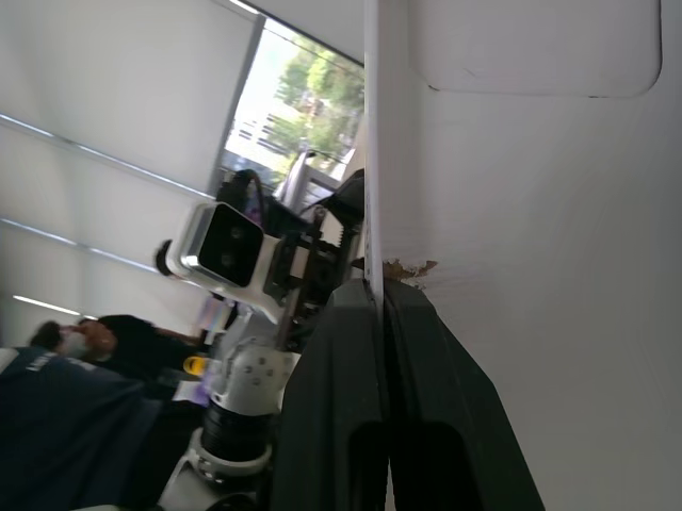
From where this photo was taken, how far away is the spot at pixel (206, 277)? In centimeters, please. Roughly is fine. 24 centimeters
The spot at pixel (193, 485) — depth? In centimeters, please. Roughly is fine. 33 centimeters
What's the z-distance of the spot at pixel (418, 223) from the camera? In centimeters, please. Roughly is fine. 12 centimeters
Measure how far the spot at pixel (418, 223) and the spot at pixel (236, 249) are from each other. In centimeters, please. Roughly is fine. 15 centimeters
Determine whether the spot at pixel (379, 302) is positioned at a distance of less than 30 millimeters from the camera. no
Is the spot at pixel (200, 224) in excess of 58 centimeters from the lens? no
